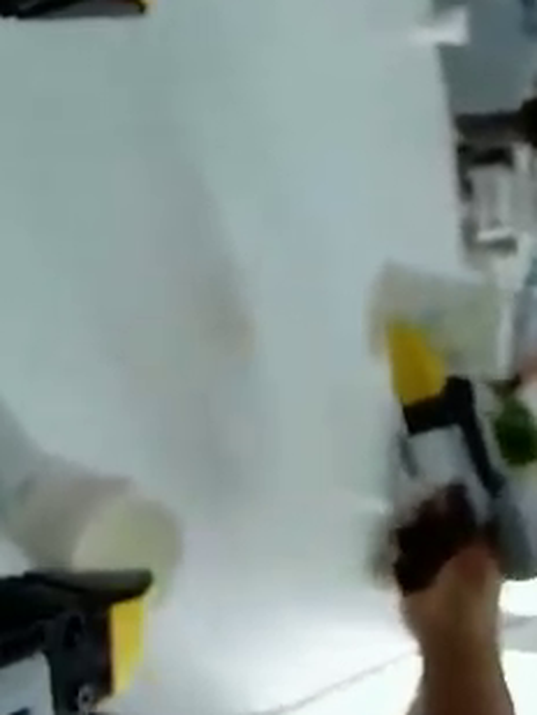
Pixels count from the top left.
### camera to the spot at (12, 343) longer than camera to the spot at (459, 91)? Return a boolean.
False

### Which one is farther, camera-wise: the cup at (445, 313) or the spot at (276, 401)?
The spot at (276, 401).

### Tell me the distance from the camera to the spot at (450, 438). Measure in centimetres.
~27.5 cm.

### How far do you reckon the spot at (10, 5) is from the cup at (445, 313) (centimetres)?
~27.1 cm.

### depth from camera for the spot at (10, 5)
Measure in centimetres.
~6.5 cm.

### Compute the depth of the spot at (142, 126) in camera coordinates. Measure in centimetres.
~31.0 cm.

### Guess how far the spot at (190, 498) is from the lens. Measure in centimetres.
~41.9 cm.

